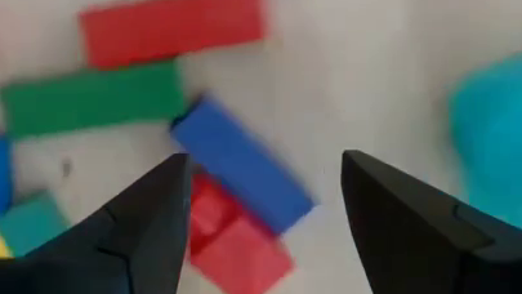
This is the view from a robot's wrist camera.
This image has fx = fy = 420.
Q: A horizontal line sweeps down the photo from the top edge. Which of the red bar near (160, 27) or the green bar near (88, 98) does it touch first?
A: the red bar
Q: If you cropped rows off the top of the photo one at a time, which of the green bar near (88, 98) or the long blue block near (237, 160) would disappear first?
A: the green bar
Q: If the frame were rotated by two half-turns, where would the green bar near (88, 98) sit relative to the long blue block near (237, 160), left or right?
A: left
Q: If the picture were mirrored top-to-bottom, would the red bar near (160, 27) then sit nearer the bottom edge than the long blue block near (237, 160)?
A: yes
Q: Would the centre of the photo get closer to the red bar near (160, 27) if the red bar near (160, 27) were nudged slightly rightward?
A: yes
